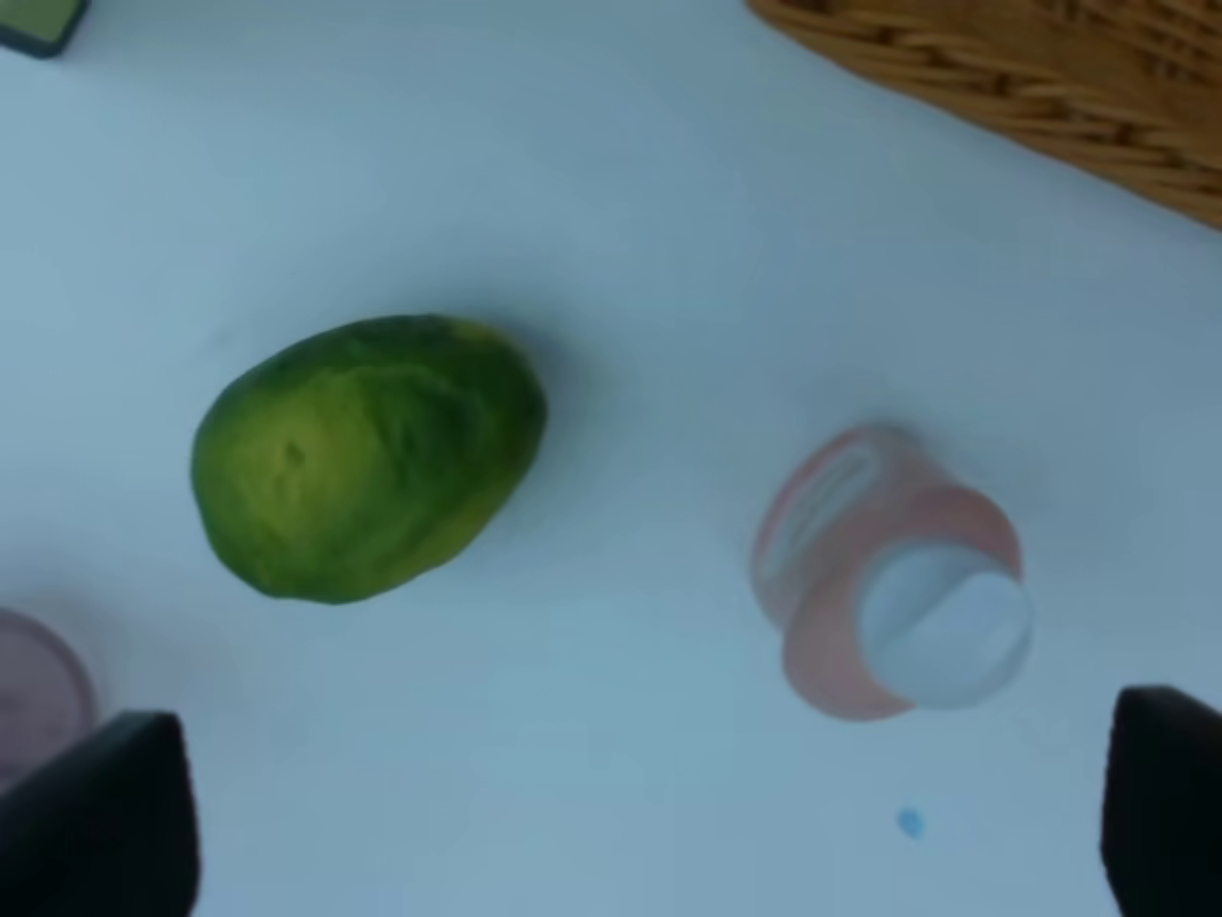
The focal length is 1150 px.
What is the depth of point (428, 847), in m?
0.31
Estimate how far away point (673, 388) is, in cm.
28.9
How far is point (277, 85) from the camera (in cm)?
28.5
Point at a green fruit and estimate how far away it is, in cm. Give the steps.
Position in the image: (361, 461)
Edges: (206, 535), (532, 372)
Apparent size = √((532 − 206)² + (535 − 372)²) = 364 px
Physical size ≈ 8.1 cm
Distance = focal length × physical size ÷ apparent size = 1150 × 8.1 ÷ 364 = 25.6 cm
